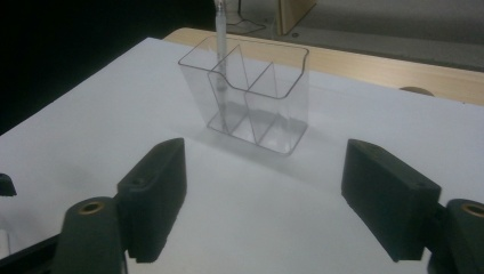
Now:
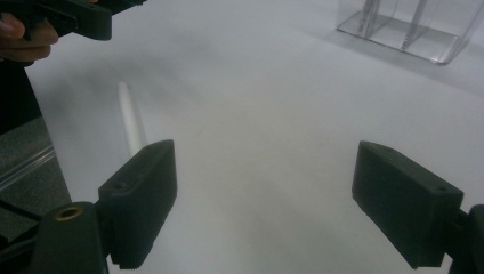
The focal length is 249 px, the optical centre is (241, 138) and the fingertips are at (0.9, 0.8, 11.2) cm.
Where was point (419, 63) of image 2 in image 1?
[270, 155]
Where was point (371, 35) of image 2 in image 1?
[233, 131]
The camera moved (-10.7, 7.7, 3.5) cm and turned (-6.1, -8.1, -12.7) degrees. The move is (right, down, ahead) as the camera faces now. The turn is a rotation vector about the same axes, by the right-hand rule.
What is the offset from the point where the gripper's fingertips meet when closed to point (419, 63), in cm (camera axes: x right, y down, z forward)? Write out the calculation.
Match in image 1: (270, 155)
Lens distortion: small
Without the rotation = (270, 155) rotated by (6.1, 8.1, 12.7) degrees = (304, 139)
Disparity in x = 304 - 419 = -115 px
Pixels from centre = 304 - 241 = 63 px
Depth = (focal length × move right - pixels from centre × move ahead) / disparity = (249 × (-10.7) - 63 × 3.5) / (-115) = (-2664.3 - 220.5) / (-115) = -2884.8 / (-115) = 25.1 cm
Right of the camera ≈ 18.3 cm
Down from the camera ≈ -7.6 cm
Offset = (right, down, depth) - fingertips = (18.3, -7.6, 25.1) - (0.9, 0.8, 11.2) = (17.4, -8.4, 13.9) cm
Between the fingers? no
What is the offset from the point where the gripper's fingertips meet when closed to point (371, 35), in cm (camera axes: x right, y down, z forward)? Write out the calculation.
Match in image 1: (233, 131)
Lens distortion: small
Without the rotation = (233, 131) rotated by (6.1, 8.1, 12.7) degrees = (273, 107)
Disparity in x = 273 - 371 = -98 px
Pixels from centre = 273 - 241 = 32 px
Depth = (focal length × move right - pixels from centre × move ahead) / disparity = (249 × (-10.7) - 32 × 3.5) / (-98) = (-2664.3 - 112) / (-98) = -2776.3 / (-98) = 28.3 cm
Right of the camera ≈ 15.0 cm
Down from the camera ≈ -11.7 cm
Offset = (right, down, depth) - fingertips = (15.0, -11.7, 28.3) - (0.9, 0.8, 11.2) = (14.1, -12.5, 17.1) cm
Between the fingers? no
